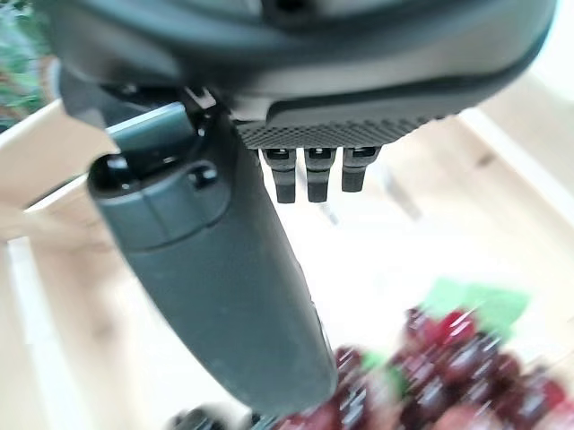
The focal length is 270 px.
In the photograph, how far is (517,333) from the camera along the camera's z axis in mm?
188

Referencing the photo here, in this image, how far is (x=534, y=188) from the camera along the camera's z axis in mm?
167

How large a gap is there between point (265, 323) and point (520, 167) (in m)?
0.191

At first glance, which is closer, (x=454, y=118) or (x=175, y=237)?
(x=175, y=237)

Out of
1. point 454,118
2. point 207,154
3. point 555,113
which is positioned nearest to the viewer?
point 207,154

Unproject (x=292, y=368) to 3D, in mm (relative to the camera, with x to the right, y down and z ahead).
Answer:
(2, 42, 77)

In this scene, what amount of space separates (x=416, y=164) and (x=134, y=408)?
32.1 centimetres

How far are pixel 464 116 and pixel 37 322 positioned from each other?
1.173 ft

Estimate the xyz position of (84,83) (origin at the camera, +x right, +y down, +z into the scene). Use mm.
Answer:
(-35, -25, 47)

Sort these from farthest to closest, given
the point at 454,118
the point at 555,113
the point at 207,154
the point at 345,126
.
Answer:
1. the point at 454,118
2. the point at 555,113
3. the point at 345,126
4. the point at 207,154

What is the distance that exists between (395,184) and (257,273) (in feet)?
0.701

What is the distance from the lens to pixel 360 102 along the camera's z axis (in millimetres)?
51

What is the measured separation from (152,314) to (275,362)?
0.217m

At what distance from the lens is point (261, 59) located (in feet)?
0.133

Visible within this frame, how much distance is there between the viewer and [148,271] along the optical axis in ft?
0.177

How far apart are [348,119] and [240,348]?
6.1 cm

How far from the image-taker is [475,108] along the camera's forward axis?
0.169 m

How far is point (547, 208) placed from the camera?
6.60 inches

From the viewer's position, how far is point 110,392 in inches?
8.93

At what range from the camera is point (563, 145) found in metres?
0.135

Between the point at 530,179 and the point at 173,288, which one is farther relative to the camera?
the point at 530,179

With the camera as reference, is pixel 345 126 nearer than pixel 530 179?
Yes

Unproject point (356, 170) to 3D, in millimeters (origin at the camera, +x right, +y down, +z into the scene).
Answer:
(39, -29, 149)
